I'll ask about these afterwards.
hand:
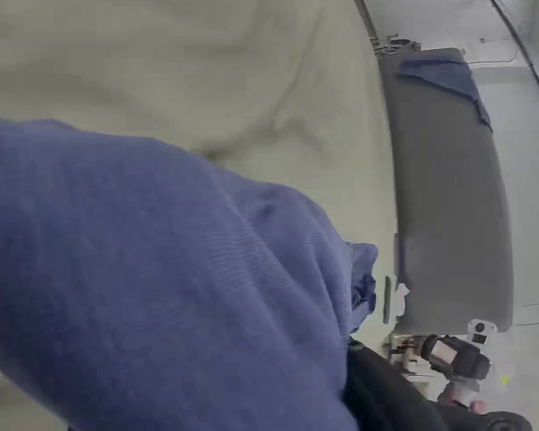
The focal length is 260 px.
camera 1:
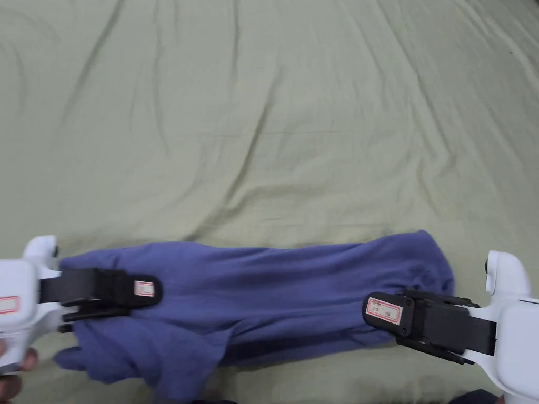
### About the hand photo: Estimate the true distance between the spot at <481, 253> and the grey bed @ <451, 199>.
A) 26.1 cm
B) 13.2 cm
A)

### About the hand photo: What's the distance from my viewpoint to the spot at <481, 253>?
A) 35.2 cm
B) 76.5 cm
B)

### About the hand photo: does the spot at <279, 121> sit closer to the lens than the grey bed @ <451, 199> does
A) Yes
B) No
A)

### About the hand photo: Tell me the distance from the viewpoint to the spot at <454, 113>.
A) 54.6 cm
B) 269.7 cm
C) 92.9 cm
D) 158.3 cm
C)

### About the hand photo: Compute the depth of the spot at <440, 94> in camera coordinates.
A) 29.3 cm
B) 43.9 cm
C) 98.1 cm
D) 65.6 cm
C)

